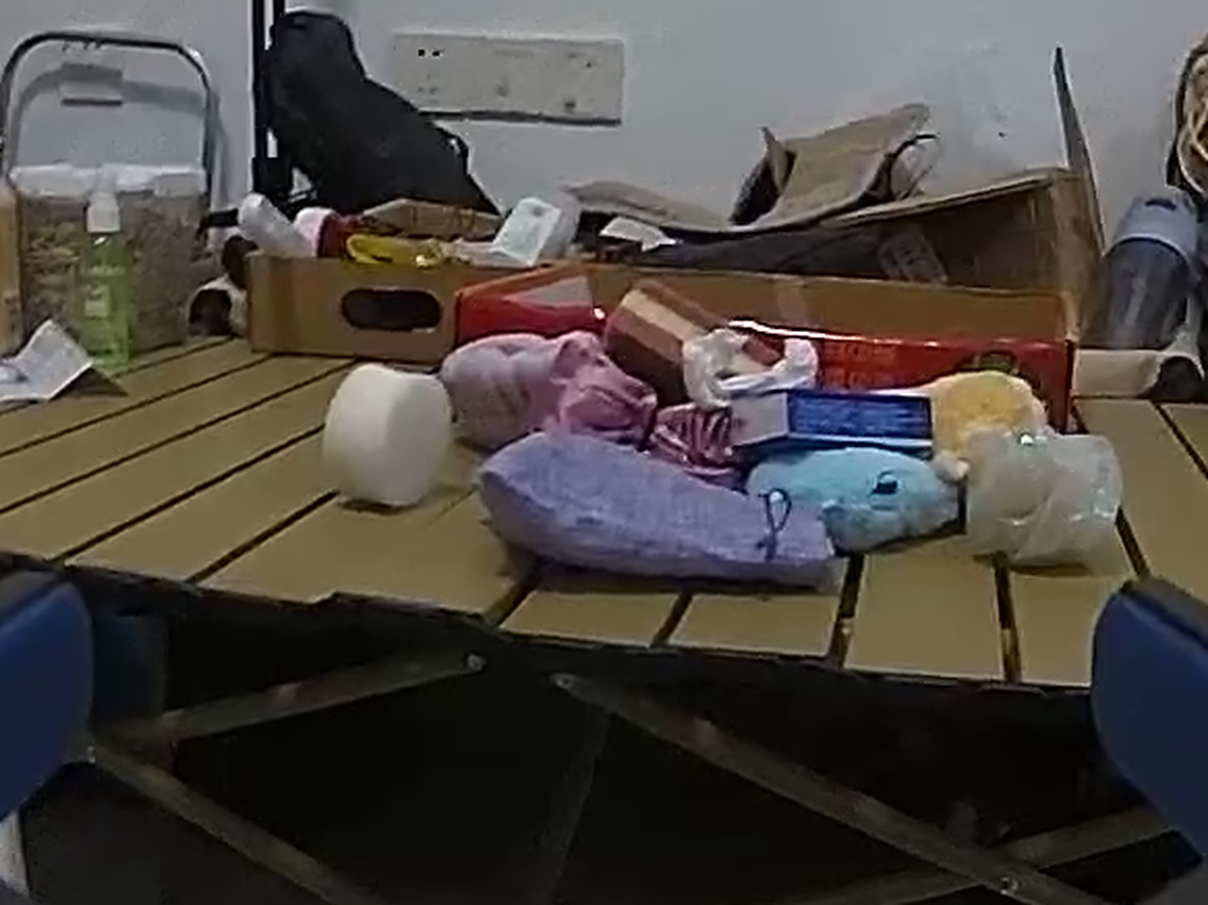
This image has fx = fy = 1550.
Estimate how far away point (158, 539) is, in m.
0.593
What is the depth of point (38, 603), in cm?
11.7
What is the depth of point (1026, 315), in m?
0.956
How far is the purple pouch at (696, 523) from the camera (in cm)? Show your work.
Real size ~ 13.6 cm
Edge pixels: (477, 485), (834, 547)
Apparent size = sqrt((834 - 477)**2 + (547 - 485)**2) = 362 px
Depth = focal length * real size / apparent size = 1550 * 13.6 / 362 = 58.2 cm
